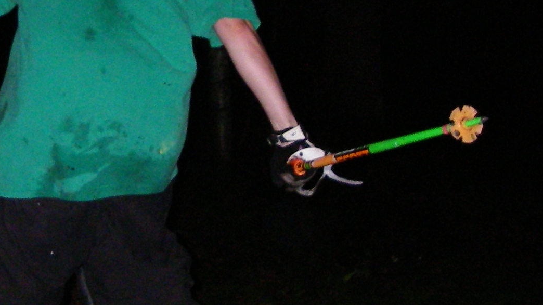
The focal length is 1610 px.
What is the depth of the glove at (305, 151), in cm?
352.0
